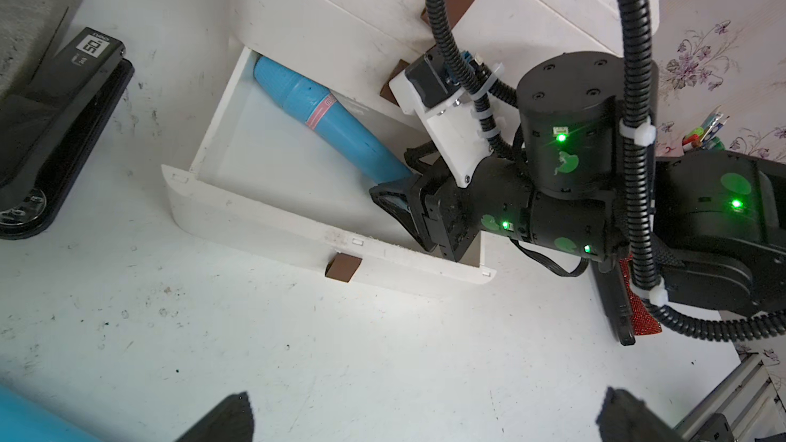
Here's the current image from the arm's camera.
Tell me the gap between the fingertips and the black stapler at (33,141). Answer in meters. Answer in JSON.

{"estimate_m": 0.285}

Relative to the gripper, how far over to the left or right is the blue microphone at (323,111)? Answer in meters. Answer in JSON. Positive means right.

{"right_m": -0.095}

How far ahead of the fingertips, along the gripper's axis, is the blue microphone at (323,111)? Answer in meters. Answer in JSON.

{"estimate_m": 0.260}

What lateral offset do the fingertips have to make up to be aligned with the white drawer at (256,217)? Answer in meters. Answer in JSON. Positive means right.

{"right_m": -0.118}

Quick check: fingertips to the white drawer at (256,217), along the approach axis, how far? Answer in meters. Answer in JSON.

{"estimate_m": 0.153}

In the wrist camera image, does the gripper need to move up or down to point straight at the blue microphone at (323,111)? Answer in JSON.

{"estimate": "up"}

